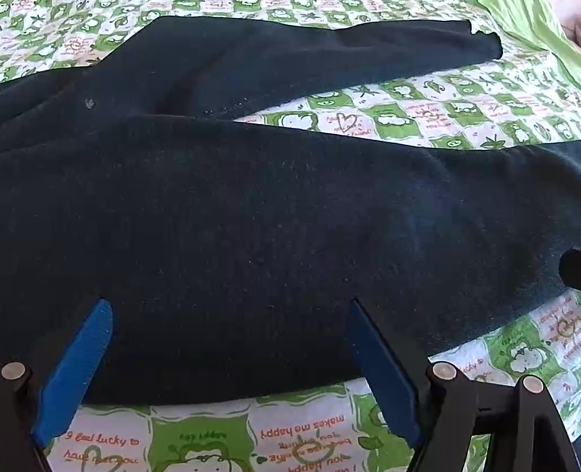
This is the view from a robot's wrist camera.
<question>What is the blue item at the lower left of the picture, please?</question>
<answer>A gripper fingertip</answer>
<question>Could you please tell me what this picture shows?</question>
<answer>A dark garment, apparently a pair of pants, is spread out on a green and white patterned fabric, with parts of a gripper visible along the edges.</answer>
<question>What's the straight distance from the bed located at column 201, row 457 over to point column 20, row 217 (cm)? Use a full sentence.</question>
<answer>A straight line from the bed located at column 201, row 457 to point column 20, row 217 would be 15.1 cm long.</answer>
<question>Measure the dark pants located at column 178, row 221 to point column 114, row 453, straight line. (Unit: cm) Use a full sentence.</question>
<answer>The Euclidean distance from the dark pants located at column 178, row 221 to point column 114, row 453 measures 10.9 cm.</answer>
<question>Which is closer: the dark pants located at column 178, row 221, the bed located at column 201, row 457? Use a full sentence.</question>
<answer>Checking the dark pants located at column 178, row 221 against the bed located at column 201, row 457, the one with less depth is the bed.</answer>
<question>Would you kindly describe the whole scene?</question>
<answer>A large piece of dark clothing lies across a cloth printed with green and white checks and cartoon animals. Black gripper parts with blue tips reach in from the bottom corners. Some pale green fabric is visible at the upper right.</answer>
